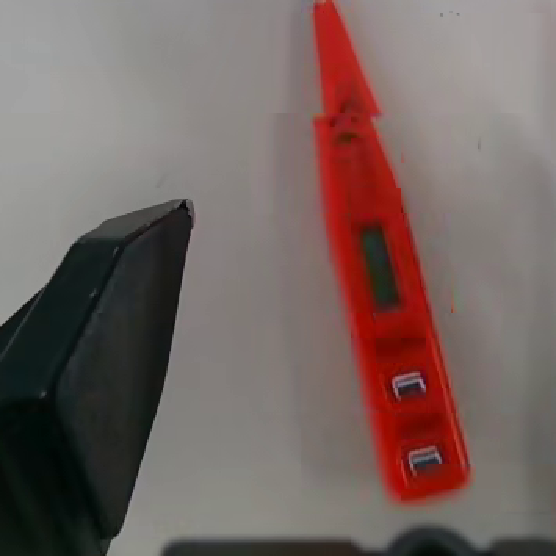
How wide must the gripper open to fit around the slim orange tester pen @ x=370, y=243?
~0.7 inches

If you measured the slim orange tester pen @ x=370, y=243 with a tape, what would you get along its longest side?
~4.3 inches

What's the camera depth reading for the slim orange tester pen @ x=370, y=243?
~5.1 inches

